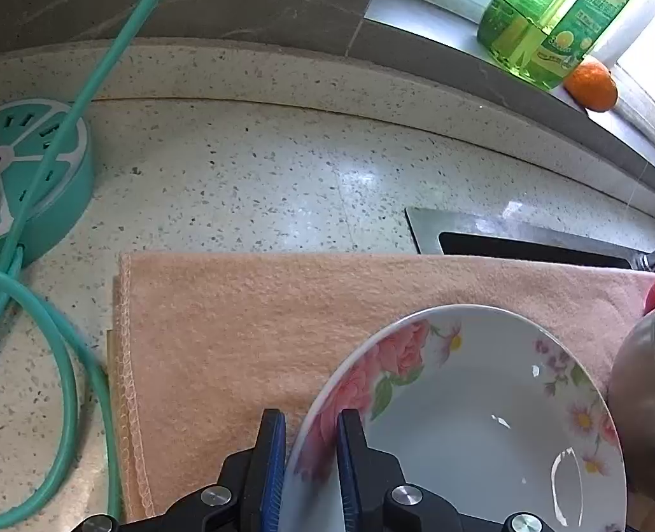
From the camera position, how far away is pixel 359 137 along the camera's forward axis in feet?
0.979

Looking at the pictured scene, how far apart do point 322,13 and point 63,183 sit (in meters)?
0.199

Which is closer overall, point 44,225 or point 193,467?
point 193,467

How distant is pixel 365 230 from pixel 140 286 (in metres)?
0.149

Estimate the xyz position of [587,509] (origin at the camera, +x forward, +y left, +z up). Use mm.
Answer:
(139, -137, -118)

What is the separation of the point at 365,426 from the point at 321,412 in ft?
0.090

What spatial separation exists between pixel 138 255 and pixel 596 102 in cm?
47.3

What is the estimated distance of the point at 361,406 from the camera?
13.2 cm

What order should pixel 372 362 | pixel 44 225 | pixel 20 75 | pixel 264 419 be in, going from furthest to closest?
pixel 20 75 → pixel 44 225 → pixel 372 362 → pixel 264 419

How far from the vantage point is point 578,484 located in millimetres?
148

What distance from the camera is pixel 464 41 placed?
11.70 inches

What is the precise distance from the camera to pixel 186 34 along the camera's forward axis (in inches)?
8.87

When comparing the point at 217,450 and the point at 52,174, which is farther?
the point at 52,174

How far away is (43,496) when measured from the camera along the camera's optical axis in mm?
110

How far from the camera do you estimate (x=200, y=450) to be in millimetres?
119

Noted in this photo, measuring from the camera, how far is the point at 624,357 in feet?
0.624

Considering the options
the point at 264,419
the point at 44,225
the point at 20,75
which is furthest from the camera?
the point at 20,75

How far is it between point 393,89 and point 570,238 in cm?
22.8

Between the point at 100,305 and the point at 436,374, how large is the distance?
0.160 metres

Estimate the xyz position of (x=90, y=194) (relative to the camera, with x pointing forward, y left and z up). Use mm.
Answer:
(193, 134, 45)

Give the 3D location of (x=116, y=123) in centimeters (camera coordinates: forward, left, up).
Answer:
(22.8, 14.1, 10.2)

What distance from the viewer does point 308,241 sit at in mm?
229

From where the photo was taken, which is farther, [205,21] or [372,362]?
[205,21]
